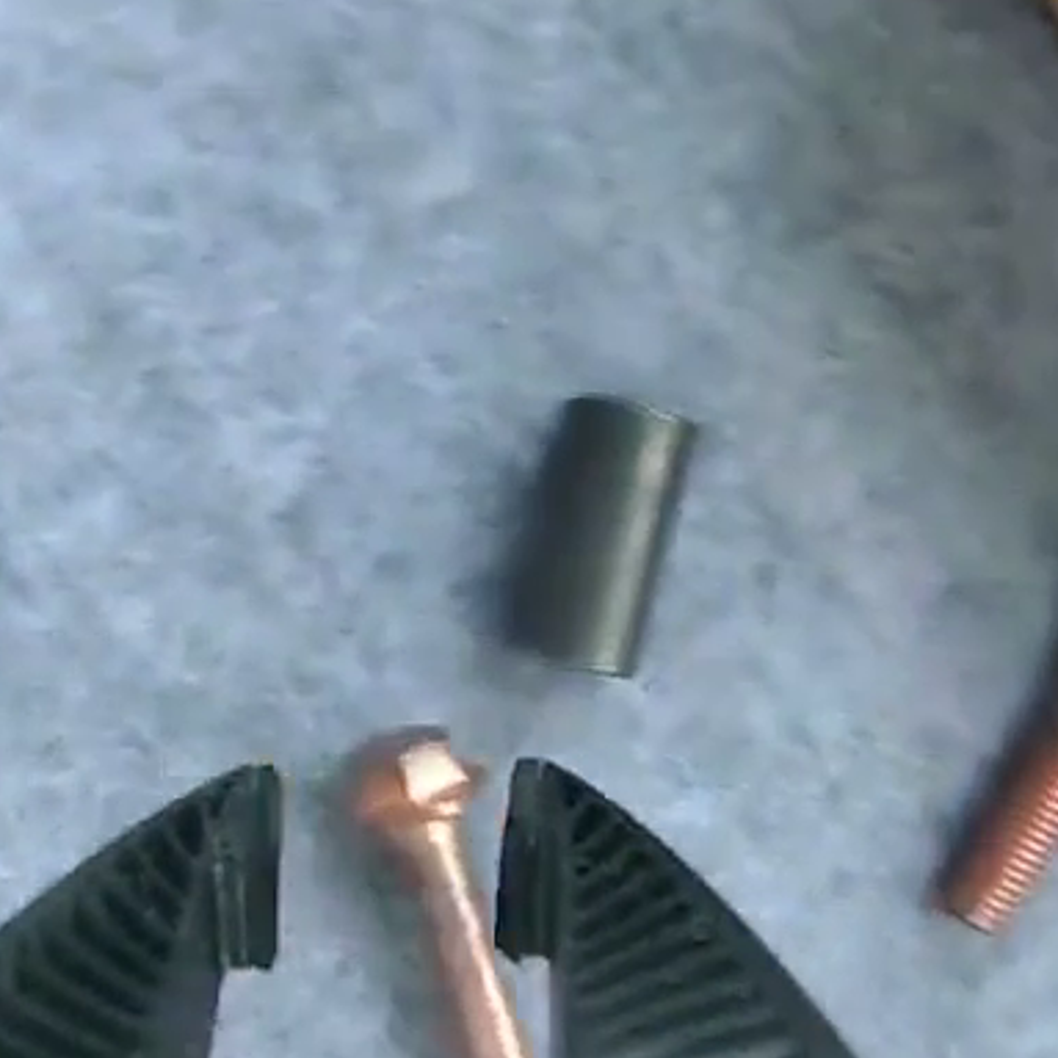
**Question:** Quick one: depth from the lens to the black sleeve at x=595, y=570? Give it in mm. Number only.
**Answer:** 166

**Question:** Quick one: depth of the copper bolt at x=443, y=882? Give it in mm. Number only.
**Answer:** 172

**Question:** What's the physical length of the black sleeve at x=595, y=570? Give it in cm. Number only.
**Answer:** 3.6

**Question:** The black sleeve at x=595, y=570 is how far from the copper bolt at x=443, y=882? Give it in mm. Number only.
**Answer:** 48

